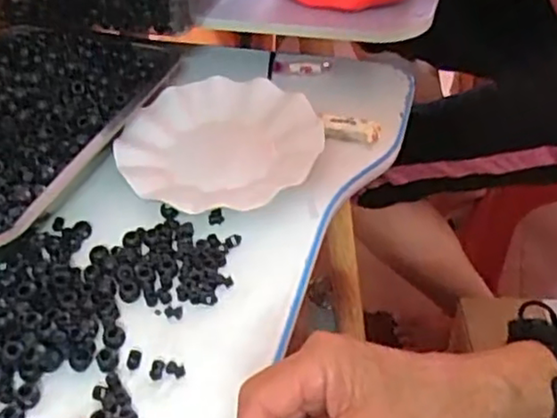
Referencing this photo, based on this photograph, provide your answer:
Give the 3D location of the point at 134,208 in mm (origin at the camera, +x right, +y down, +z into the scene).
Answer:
(-122, -1, 536)

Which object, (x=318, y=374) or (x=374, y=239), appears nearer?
(x=318, y=374)

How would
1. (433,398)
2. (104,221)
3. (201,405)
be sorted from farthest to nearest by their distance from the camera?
1. (104,221)
2. (201,405)
3. (433,398)

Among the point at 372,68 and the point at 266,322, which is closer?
the point at 266,322

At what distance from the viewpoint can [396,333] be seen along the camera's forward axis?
1193 mm

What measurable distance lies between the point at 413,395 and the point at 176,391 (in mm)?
165

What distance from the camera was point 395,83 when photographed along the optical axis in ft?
2.168

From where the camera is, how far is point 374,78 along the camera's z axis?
671 millimetres

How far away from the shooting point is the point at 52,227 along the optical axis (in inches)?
20.61

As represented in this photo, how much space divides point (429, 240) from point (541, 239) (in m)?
0.570

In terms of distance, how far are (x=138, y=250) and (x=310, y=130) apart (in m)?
0.195

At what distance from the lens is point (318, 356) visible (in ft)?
1.102

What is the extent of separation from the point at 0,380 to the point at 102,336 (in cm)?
7.0

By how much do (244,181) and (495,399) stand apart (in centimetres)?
28.6

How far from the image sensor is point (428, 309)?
1.125 metres

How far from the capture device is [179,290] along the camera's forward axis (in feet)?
1.555

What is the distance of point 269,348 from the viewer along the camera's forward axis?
0.451 metres

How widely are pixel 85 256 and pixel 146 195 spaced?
0.230 feet

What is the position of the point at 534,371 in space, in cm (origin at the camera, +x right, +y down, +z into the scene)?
(12.6, 7.9, 34.4)

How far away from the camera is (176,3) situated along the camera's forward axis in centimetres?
57.6

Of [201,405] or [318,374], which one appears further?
[201,405]

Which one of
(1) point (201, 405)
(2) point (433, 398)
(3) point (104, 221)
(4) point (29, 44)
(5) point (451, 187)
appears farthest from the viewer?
(5) point (451, 187)

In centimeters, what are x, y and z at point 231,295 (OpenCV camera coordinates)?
(-3.5, 6.2, 47.7)
